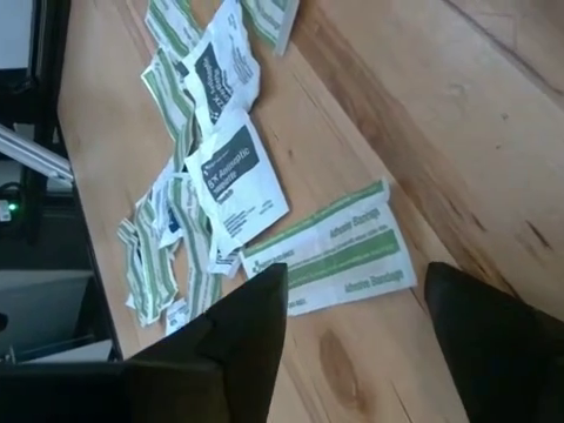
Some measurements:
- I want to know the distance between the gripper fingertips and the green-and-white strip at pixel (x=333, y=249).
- 2.6cm.
